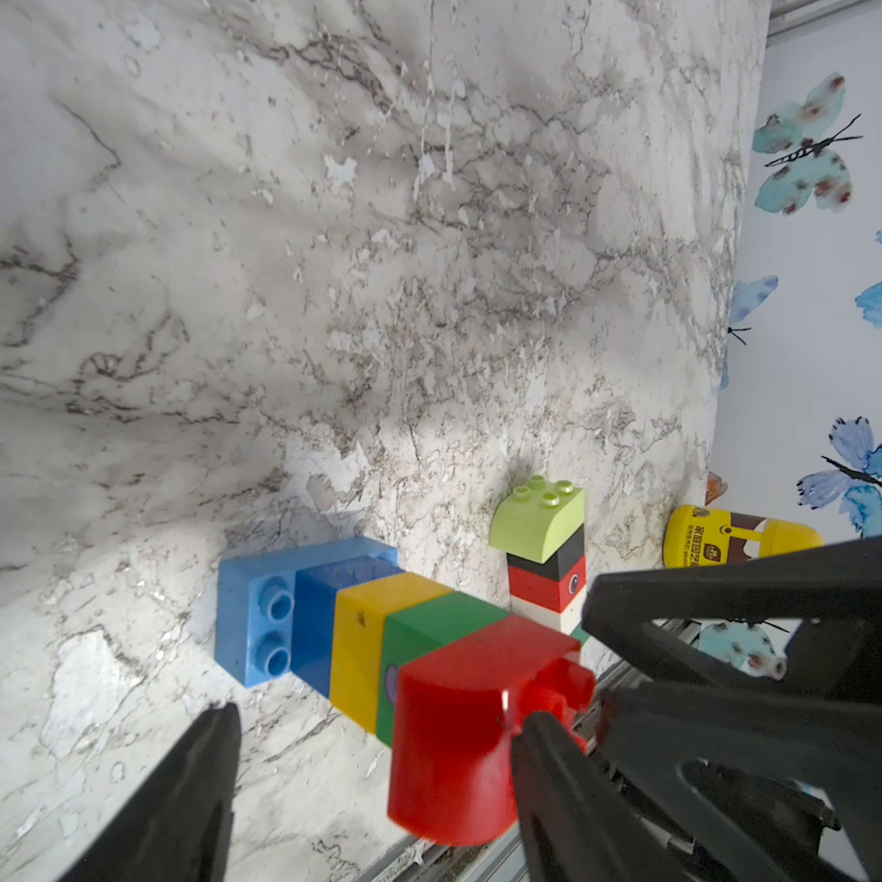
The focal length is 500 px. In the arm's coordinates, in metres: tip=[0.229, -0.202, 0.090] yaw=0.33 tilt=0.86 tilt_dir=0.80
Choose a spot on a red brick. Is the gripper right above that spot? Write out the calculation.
Red brick: pixel (455, 733)
Where the gripper would land: (181, 604)
Gap right in the picture ≈ 0.012 m
Gap up in the picture ≈ -0.001 m
Picture right, in the arm's axes = (cos(yaw), sin(yaw)) = (cos(0.33), sin(0.33)) = (0.946, 0.324)
Picture up, in the arm's axes = (-sin(yaw), cos(yaw)) = (-0.324, 0.946)
Move = gap right · picture right + gap up · picture up = 0.012 · (0.946, 0.324) + (-0.001) · (-0.324, 0.946) = (0.012, 0.003) m
New position = tip + move = (0.229, -0.202) + (0.012, 0.003) = (0.241, -0.199) m
Distance to move = √(0.012² + 0.003²) = 0.012 m
Lined up (within 0.02 m)? 0.012 < 0.02, so yes
